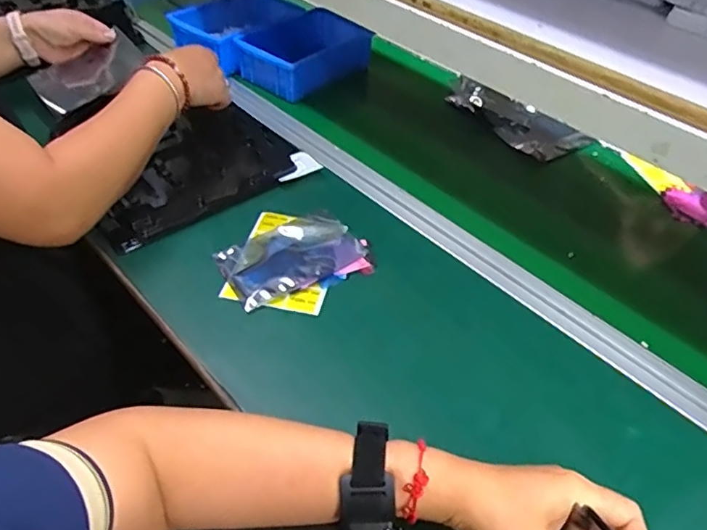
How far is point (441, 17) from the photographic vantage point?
55.3 centimetres

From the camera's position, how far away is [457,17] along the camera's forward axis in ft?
1.790

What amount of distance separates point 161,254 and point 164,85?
17.9cm

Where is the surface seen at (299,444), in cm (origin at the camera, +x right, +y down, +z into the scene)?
(-3.6, 11.8, 36.4)

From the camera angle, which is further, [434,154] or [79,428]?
[434,154]

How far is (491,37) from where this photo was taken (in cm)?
52.2

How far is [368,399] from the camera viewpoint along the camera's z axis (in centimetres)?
50.8

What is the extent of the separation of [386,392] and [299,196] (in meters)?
0.282

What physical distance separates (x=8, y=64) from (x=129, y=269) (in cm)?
37.6

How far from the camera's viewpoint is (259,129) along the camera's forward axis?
2.452 feet

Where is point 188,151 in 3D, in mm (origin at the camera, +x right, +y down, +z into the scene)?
(-214, -146, 735)

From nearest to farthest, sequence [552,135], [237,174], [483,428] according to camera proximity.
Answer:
[483,428] < [237,174] < [552,135]

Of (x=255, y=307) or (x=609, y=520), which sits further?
(x=255, y=307)

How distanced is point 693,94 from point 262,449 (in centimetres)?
58.6

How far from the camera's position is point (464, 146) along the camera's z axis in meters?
0.838

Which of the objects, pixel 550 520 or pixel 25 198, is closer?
pixel 550 520

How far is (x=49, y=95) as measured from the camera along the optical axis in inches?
30.18

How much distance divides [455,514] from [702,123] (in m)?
0.336

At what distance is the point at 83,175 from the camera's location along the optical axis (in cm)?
53.0

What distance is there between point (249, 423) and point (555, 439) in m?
0.269

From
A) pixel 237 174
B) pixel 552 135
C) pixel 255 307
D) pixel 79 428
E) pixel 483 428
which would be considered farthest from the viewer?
pixel 552 135

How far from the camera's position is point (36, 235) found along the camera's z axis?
1.748 feet

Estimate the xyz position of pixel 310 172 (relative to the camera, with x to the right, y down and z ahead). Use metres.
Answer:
(-0.054, -0.114, 0.711)
